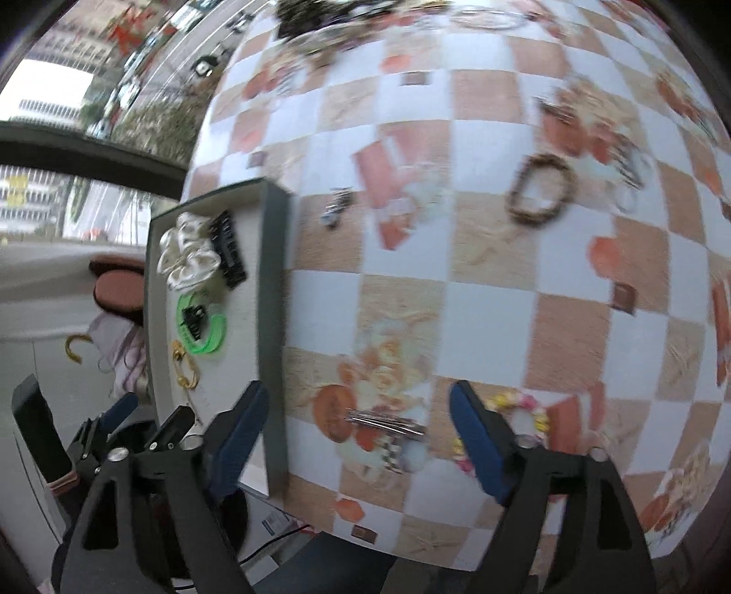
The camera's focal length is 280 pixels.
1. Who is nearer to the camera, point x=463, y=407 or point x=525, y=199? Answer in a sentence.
Point x=463, y=407 sits closer.
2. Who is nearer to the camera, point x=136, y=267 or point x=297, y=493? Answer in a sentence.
Point x=297, y=493 sits closer.
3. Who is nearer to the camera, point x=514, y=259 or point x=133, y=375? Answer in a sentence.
Point x=514, y=259 sits closer.
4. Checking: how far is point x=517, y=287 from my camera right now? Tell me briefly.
16.8 cm, roughly.
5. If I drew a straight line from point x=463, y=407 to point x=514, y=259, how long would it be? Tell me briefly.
approx 12.2 cm
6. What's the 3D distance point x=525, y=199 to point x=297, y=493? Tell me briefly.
Close to 33.5 cm.
